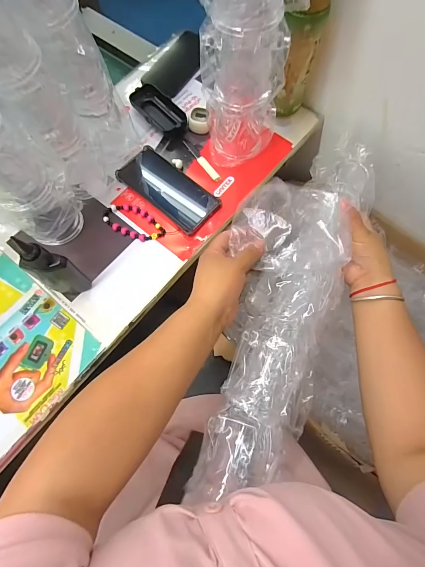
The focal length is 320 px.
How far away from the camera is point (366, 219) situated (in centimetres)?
46.1

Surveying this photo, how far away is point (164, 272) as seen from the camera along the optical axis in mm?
462

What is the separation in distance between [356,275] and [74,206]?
41.4 cm

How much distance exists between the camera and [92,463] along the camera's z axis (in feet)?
0.805

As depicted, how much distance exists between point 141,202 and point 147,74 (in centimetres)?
27.3

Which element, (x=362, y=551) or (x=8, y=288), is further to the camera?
(x=8, y=288)

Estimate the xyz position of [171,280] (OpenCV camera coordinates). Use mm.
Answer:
(-60, -4, 461)

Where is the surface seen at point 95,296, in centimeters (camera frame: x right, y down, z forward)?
(-16.8, 1.8, 45.1)

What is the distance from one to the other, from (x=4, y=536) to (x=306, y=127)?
63.7 centimetres

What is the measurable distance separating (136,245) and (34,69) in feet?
0.763

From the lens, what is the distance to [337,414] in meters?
0.610

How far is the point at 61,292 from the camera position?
0.447 m

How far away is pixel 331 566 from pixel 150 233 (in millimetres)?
416

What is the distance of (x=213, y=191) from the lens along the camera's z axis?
1.668 feet

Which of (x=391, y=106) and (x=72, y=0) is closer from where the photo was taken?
(x=72, y=0)

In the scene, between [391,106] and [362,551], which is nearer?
[362,551]

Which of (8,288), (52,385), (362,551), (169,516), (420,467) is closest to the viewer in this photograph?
(362,551)

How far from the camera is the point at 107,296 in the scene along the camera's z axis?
1.482 ft

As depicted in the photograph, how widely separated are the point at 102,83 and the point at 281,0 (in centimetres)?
24.6

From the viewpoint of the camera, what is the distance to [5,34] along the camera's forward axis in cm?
29.3

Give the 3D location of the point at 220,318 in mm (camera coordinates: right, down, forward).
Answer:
(8, 38, 340)

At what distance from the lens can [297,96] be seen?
1.722ft

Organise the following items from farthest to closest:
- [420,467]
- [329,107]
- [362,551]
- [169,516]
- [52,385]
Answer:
[329,107]
[52,385]
[420,467]
[169,516]
[362,551]
